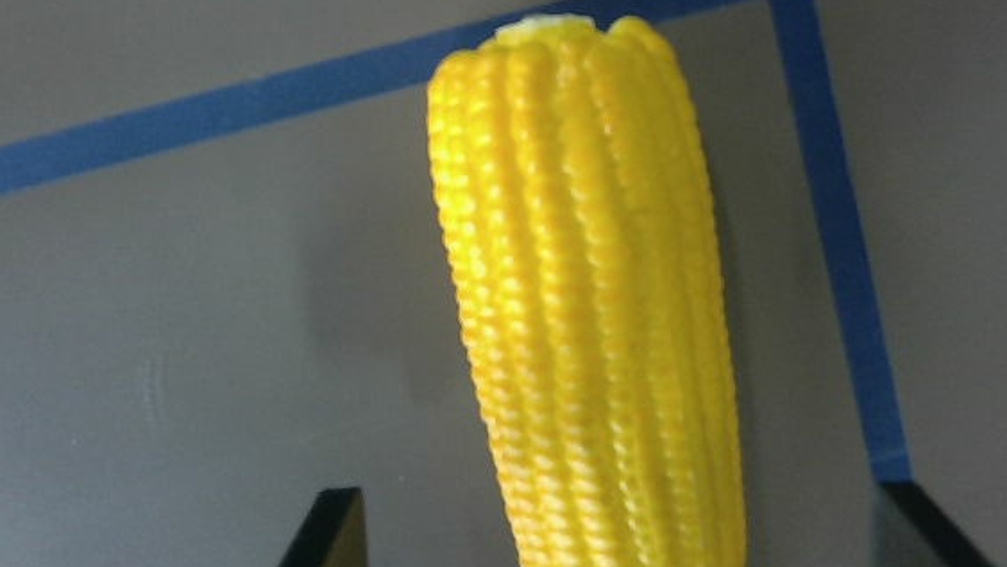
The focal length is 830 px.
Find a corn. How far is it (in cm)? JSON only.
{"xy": [571, 177], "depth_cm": 13.9}
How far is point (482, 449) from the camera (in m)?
0.196
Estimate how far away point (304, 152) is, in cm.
18.2
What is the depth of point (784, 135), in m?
0.188
